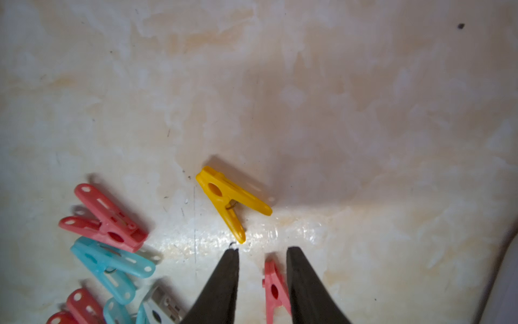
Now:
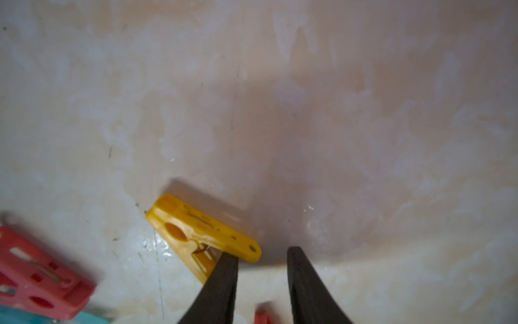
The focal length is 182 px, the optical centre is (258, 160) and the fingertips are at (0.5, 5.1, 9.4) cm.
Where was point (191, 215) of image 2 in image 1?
[224, 180]
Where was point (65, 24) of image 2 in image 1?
[149, 49]
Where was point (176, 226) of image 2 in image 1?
[215, 185]
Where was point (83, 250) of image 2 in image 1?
[142, 204]
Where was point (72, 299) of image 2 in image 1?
[135, 238]
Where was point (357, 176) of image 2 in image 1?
[341, 154]
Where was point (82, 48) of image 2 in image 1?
[157, 64]
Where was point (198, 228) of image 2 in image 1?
[230, 189]
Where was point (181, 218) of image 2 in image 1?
[219, 181]
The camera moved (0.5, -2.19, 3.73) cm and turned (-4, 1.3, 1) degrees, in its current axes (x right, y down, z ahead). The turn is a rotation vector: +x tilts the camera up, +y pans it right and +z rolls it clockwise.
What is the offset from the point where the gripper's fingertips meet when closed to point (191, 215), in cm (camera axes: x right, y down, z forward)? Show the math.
Same point in image 1: (224, 180)
Lens distortion: small
With the camera's turn undone = (224, 180) rotated by (4, -1.3, -1) degrees = (220, 168)
Parallax in y = 168 - 215 = -47 px
Pixels from centre = 168 - 160 = 8 px
Depth = (focal length * move down - pixels from centre * move ahead) / parallax = (182 * (-2.19) - 8 * 3.73) / (-47) = (-398.58 - 29.84) / (-47) = -428.42 / (-47) = 9.1 cm
Right of the camera ~ -3.4 cm
Down from the camera ~ 2.6 cm
Offset = (right, down, depth) - fingertips = (-3.4, 2.6, 9.1) - (0.5, 5.1, 9.4) = (-3.9, -2.5, -0.3) cm
Between the fingers? no
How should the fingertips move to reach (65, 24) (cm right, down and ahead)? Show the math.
Same point in image 1: (149, 49)
Lens distortion: small
With the camera's turn undone = (149, 49) rotated by (4, -1.3, -1) degrees = (136, 31)
Parallax in x = 136 - 65 = 71 px
Pixels from centre = 136 - 258 = -122 px
Depth = (focal length * move right - pixels from centre * move ahead) / parallax = (182 * 0.5 - (-122) * 3.73) / 71 = (91 - (-455.06)) / 71 = 546.06 / 71 = 7.7 cm
Right of the camera ~ -8.2 cm
Down from the camera ~ -5.4 cm
Offset = (right, down, depth) - fingertips = (-8.2, -5.4, 7.7) - (0.5, 5.1, 9.4) = (-8.7, -10.5, -1.7) cm
Between the fingers? no
